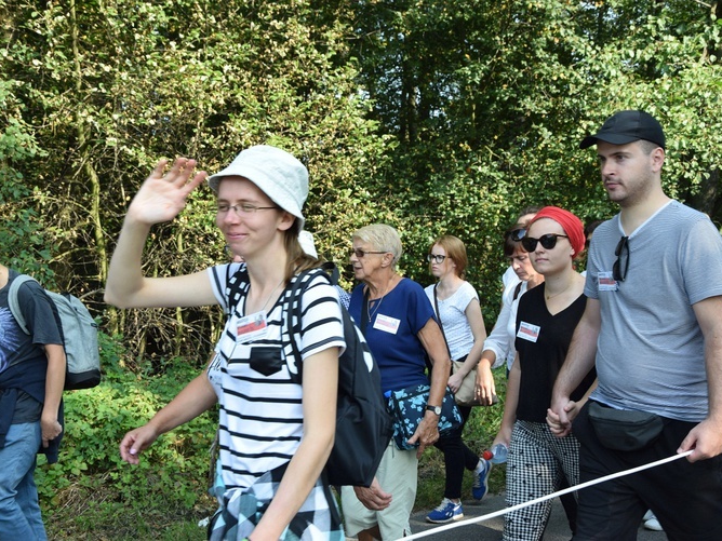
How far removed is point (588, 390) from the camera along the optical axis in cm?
427

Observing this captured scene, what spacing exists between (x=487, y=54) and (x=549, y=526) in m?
10.8

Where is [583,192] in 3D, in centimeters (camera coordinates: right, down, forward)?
(381, -133, 1462)

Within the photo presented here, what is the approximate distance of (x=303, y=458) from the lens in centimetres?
212

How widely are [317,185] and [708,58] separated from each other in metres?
6.62

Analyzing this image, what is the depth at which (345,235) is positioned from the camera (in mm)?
12157

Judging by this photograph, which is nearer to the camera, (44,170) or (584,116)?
(44,170)

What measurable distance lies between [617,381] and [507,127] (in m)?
13.1

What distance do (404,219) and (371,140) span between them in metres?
2.45

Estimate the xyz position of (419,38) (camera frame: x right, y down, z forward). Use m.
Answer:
(1.10, -4.33, 15.91)

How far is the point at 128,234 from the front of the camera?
7.81 ft

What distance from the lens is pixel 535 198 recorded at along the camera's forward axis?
1461 cm

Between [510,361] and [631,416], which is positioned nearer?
[631,416]

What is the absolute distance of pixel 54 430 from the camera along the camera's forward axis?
4663 millimetres

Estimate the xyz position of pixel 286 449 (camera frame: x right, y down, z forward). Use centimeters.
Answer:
(-19, 47, 225)

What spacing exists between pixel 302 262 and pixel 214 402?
711 mm

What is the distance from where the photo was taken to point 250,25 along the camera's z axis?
11.9 m

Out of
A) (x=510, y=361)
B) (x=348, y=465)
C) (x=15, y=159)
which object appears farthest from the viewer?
(x=15, y=159)

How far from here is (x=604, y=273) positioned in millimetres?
3401

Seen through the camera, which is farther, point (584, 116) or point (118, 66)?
point (584, 116)

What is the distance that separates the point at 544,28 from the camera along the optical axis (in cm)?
1430

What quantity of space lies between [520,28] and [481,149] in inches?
85.4

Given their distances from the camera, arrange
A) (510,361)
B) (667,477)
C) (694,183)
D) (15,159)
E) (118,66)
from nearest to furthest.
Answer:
(667,477)
(510,361)
(15,159)
(118,66)
(694,183)
